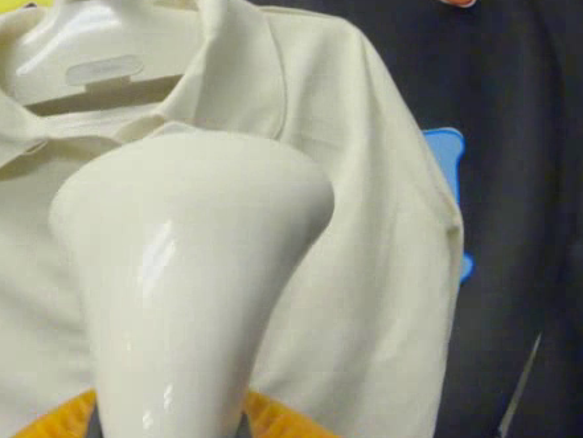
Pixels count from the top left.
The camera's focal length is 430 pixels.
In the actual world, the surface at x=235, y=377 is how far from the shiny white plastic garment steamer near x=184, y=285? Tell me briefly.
Somewhere around 32 millimeters.
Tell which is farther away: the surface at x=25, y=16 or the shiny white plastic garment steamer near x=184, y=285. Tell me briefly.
The surface at x=25, y=16, by depth.
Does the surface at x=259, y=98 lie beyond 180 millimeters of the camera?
Yes.
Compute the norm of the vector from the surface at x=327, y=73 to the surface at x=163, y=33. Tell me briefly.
About 107 millimeters.
